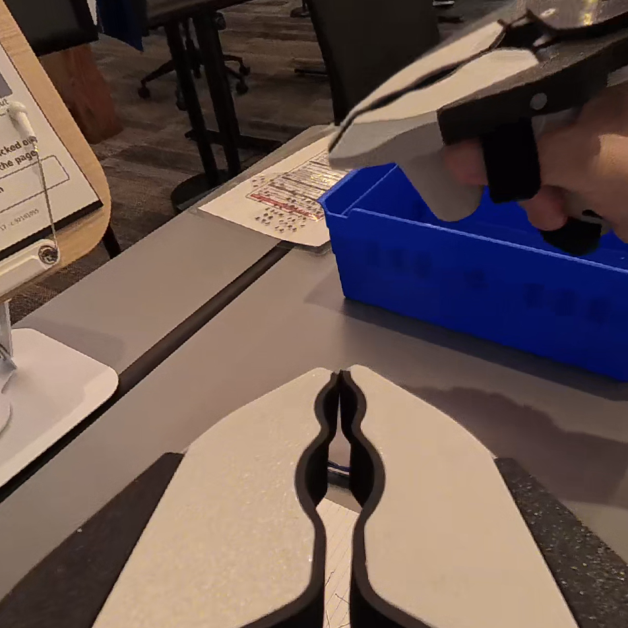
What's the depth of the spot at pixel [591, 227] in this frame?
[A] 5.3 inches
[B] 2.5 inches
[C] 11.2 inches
C

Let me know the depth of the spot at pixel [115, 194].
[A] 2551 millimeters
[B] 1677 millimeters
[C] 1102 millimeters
A

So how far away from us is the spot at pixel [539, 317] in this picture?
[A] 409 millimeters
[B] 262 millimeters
A

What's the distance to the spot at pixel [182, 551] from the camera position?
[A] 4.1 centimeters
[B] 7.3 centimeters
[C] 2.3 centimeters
B

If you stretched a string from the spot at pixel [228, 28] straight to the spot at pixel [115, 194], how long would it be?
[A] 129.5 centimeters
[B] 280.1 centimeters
B

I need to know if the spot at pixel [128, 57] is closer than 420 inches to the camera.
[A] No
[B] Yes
B

